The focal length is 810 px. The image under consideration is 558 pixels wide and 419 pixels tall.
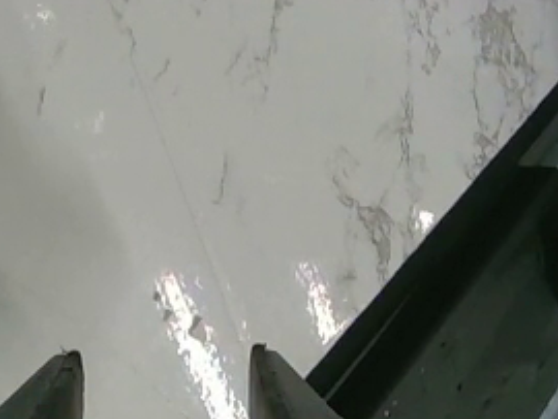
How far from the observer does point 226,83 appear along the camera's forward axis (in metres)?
0.21

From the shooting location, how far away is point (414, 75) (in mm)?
283

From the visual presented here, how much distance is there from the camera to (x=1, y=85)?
0.523ft

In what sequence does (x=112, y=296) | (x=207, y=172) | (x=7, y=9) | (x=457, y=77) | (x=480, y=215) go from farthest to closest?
(x=480, y=215) → (x=457, y=77) → (x=207, y=172) → (x=112, y=296) → (x=7, y=9)

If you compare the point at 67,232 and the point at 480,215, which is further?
the point at 480,215

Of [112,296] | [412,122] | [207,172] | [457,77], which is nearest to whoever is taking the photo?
[112,296]

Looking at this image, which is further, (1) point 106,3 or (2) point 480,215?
(2) point 480,215

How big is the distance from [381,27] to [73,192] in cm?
12.7

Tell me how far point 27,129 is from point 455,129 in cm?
18.7

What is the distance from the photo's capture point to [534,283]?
1.257ft

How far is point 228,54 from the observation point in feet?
0.69

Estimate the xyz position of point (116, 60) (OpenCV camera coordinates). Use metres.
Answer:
(-0.037, -0.033, 0.182)

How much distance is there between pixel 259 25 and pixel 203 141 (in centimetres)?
3.5

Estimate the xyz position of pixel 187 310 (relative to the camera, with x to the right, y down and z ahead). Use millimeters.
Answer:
(-24, 27, 211)

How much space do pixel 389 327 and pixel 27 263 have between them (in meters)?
0.18

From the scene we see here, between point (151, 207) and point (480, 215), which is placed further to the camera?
point (480, 215)

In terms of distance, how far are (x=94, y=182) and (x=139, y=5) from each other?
0.137ft

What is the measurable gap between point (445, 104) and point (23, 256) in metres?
0.18

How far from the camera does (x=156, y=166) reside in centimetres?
19.6

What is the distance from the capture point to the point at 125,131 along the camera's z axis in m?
0.19

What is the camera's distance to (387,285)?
308 millimetres

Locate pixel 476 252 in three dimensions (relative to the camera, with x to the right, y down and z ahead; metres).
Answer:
(0.080, 0.019, 0.348)

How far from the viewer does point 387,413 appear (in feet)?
0.99
